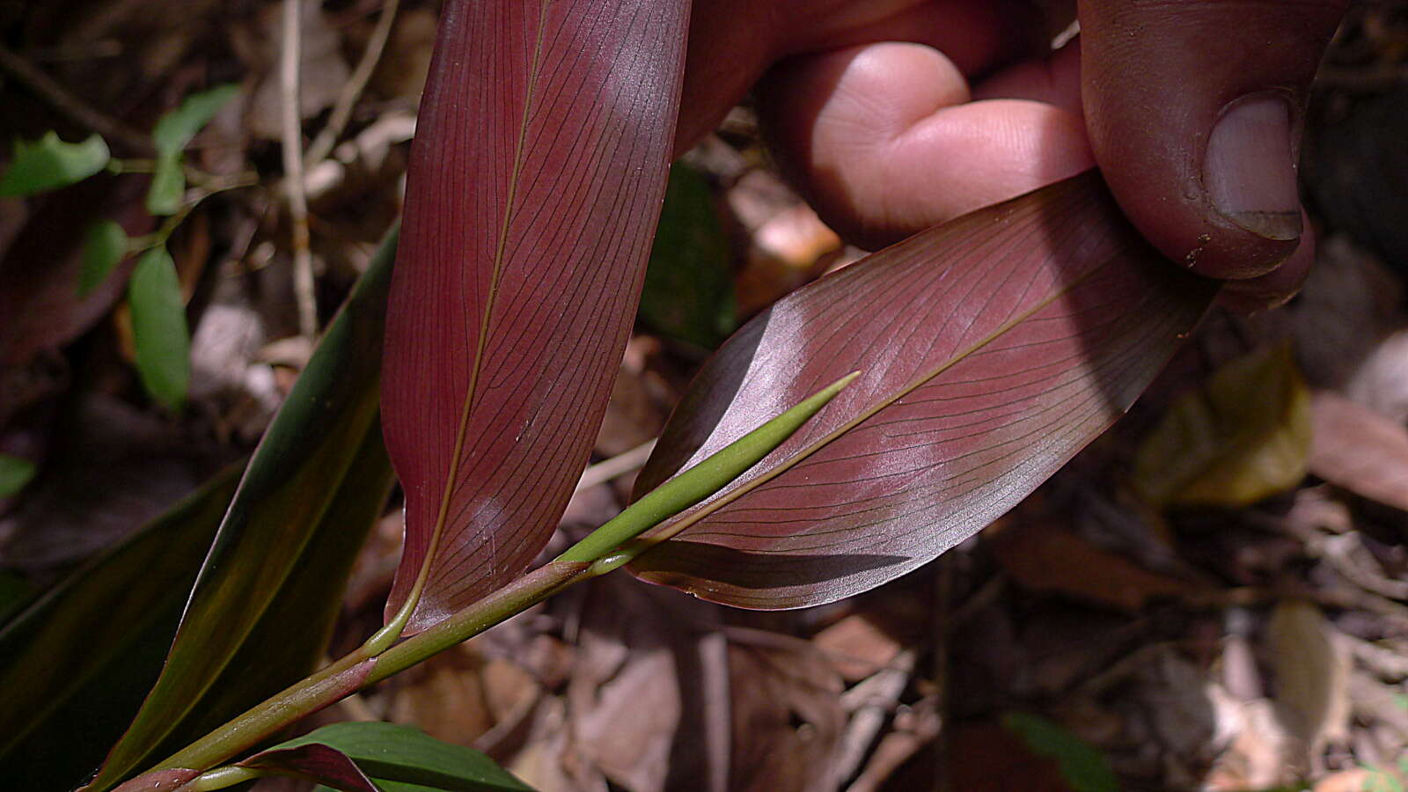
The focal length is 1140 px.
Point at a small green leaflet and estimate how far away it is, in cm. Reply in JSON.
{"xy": [159, 328], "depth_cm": 15.8}
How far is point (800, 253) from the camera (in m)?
0.219
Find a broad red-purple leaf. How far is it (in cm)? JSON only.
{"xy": [924, 396], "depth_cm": 10.7}
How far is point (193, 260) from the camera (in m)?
0.193
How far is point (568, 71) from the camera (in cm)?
10.5
